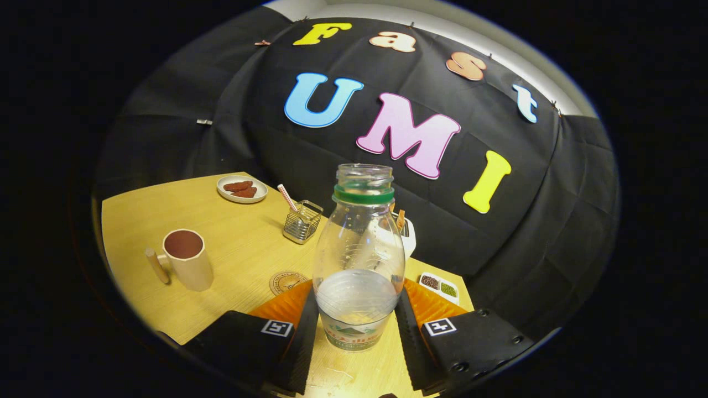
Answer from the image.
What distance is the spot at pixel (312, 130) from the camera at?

About 67.8 cm

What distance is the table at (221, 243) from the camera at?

About 33.1 cm

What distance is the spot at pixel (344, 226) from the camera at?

About 9.6 cm

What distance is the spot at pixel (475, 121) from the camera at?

About 55.1 cm

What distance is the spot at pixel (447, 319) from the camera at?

About 6.7 cm

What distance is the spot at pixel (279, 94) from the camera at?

About 65.8 cm

